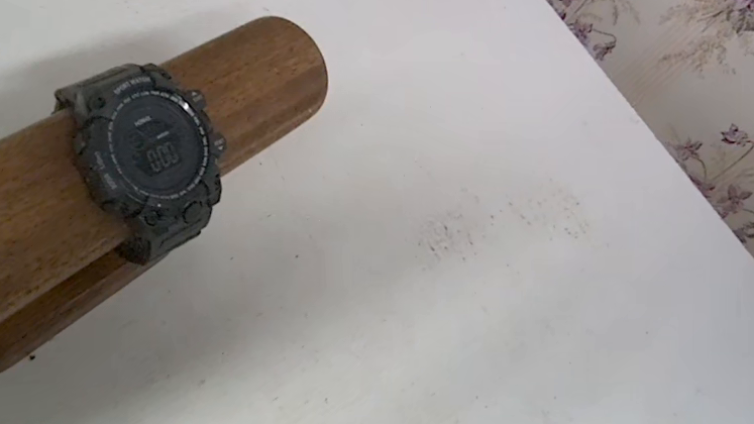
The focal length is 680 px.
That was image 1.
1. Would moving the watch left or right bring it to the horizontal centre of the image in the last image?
Right.
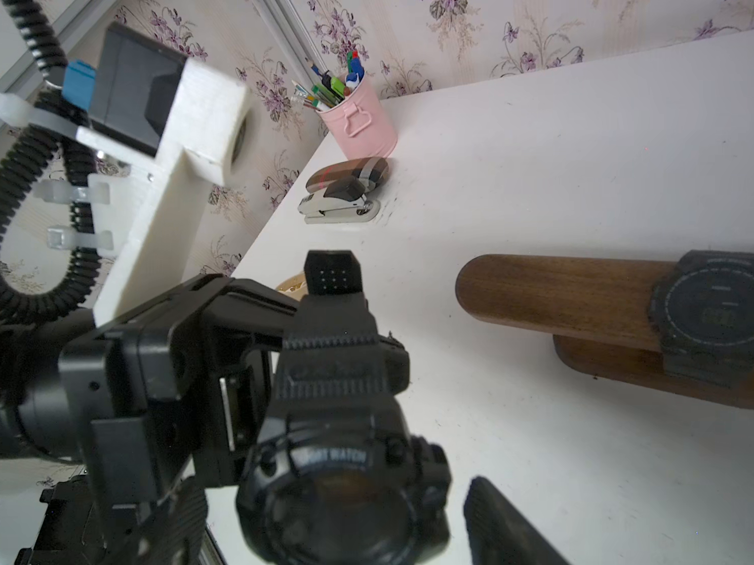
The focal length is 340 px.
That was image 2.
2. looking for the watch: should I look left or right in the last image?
Right.
